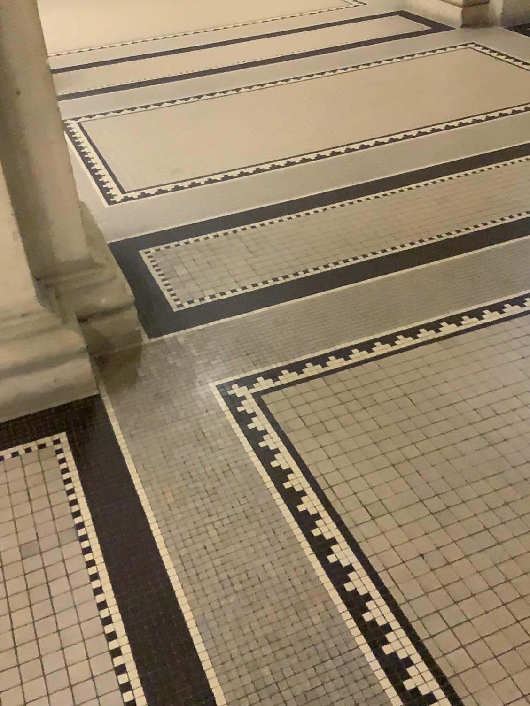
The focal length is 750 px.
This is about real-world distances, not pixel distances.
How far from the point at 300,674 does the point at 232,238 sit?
184 cm

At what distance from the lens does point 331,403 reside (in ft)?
6.97

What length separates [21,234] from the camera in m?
2.08

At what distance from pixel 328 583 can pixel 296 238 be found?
5.26 feet

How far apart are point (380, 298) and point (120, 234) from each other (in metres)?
1.13

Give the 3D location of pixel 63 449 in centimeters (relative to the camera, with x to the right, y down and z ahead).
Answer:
(-54, 26, 203)

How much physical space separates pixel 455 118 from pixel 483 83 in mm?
622

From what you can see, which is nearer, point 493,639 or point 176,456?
point 493,639

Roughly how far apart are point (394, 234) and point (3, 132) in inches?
60.8

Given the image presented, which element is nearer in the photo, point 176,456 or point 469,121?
point 176,456

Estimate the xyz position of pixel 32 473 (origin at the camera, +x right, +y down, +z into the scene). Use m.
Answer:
(-0.61, 0.32, 1.96)

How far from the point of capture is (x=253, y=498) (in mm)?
1857

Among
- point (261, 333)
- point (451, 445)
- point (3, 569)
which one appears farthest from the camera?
point (261, 333)

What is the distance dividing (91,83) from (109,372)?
306cm

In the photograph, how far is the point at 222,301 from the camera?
8.50 ft

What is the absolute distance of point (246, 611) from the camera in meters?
1.60

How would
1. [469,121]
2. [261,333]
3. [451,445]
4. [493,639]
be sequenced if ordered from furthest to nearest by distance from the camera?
1. [469,121]
2. [261,333]
3. [451,445]
4. [493,639]

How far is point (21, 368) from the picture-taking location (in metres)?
2.10

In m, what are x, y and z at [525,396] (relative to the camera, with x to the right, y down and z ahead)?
(0.72, 0.12, 2.10)

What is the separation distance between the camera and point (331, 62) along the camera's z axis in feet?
15.8

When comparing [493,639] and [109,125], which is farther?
[109,125]

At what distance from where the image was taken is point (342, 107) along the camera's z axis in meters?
4.10

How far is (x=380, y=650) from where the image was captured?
1.52 meters
